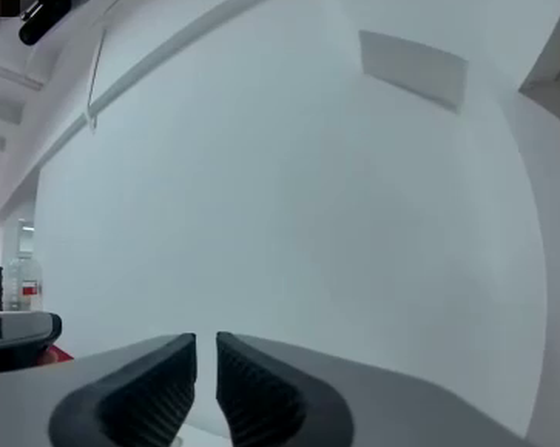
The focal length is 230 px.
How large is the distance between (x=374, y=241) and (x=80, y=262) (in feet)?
4.082

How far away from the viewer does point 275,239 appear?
1.923 feet

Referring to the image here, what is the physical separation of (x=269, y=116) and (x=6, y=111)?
157.45 inches

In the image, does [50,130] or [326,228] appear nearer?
[326,228]

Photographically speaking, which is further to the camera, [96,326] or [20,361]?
[96,326]

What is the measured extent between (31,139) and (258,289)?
2637 millimetres

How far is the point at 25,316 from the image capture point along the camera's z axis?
0.111 metres

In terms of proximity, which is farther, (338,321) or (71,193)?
(71,193)

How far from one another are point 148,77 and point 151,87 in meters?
0.078

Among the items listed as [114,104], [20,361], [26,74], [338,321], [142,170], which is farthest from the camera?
[26,74]

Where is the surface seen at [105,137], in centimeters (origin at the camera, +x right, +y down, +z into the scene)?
(-84.9, -45.0, 90.6)

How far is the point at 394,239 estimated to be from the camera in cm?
50.0

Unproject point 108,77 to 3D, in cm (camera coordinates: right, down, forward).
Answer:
(-85.5, -80.9, 88.7)

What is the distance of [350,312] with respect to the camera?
0.506 m

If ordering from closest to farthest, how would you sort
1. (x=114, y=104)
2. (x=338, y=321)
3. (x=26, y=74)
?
(x=338, y=321) < (x=114, y=104) < (x=26, y=74)

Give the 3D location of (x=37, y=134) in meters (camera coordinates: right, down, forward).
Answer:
(-2.129, -0.854, 1.278)

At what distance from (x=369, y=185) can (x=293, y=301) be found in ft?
1.013

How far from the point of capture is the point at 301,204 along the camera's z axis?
577 millimetres

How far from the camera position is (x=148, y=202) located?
74.7cm

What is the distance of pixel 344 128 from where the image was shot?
56.3cm

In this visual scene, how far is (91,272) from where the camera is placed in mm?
831

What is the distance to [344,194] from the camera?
21.54 inches

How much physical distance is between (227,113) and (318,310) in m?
0.612
